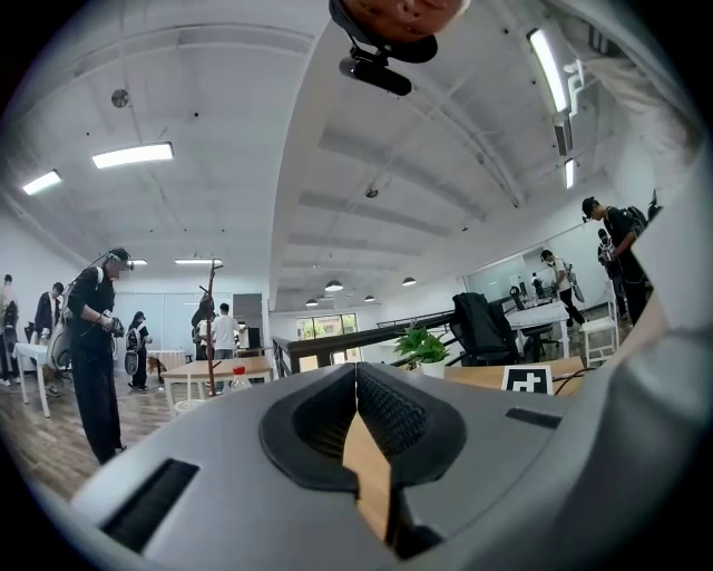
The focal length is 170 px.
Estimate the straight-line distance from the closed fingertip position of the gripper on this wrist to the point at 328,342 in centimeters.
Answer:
75.2

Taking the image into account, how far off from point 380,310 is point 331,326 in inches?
101.44

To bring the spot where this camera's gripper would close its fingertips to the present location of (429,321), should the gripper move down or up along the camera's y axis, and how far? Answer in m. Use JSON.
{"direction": "down", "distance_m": 0.249}

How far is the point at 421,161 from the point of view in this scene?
2519 millimetres

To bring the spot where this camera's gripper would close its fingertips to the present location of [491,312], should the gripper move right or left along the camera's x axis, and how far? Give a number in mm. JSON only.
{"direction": "right", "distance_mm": 1188}

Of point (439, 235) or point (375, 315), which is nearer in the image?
point (439, 235)

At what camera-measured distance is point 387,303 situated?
8.087 meters

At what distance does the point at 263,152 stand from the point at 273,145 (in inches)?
8.06

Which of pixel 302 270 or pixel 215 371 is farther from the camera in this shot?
pixel 302 270

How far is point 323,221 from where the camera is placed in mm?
4009

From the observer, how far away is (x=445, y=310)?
6223mm

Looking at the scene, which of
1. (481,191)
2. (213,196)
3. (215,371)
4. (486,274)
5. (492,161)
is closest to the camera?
(215,371)

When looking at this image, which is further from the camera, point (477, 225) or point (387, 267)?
point (387, 267)

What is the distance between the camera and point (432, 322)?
1226mm

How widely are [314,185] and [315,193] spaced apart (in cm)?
21.1

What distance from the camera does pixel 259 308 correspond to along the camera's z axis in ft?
15.643

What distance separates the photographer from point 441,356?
62.1cm

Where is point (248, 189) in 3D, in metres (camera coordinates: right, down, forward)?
(-2.016, -1.772, 2.634)

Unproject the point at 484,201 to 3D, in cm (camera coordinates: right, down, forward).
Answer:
(349.4, -221.8, 367.2)

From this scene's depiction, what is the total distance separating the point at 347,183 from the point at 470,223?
14.517 feet

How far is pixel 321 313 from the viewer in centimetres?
751.5

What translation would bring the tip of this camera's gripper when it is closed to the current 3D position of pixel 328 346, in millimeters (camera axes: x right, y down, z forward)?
(-144, 262, 688)

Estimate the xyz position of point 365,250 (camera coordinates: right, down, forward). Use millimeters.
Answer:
(348, -1095, 5624)

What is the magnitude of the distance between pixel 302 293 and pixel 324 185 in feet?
18.162

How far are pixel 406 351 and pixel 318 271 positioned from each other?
6114 millimetres

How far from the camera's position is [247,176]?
2.373 metres

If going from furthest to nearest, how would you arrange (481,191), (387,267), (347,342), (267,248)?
(387,267) > (267,248) > (481,191) > (347,342)
